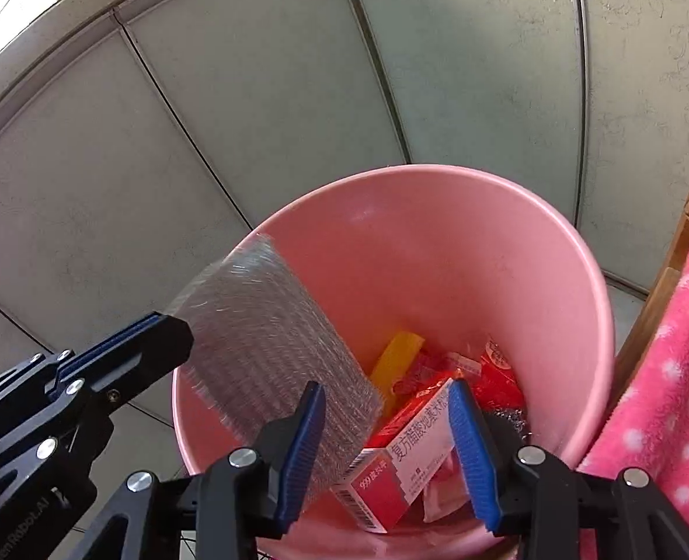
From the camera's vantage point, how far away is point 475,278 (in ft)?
0.81

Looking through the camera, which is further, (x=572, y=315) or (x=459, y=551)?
(x=572, y=315)

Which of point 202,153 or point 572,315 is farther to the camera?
point 202,153

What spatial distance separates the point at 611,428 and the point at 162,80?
0.53m

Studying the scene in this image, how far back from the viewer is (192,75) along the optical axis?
0.39 meters

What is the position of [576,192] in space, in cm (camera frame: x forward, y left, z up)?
(47.4, -36.4, 14.7)

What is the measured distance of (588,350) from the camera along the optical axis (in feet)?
0.38

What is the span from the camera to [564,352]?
0.509 ft

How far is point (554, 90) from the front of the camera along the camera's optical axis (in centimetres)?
38.0

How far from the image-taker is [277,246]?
238mm

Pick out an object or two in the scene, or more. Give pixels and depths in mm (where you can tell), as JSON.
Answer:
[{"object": "silvery bubble-wrap sheet", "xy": [274, 346]}, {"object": "yellow packet", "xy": [397, 364], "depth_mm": 291}, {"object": "pink bucket", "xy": [450, 253], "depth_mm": 244}]

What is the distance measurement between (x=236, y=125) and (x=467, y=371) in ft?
1.45

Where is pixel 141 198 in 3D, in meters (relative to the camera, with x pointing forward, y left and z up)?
(0.418, 0.274, 0.111)

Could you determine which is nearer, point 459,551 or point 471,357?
point 459,551

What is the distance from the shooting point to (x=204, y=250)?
51.5cm

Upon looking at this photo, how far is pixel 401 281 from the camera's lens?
0.28m

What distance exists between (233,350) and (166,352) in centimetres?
3.0

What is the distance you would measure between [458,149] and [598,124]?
0.916 feet
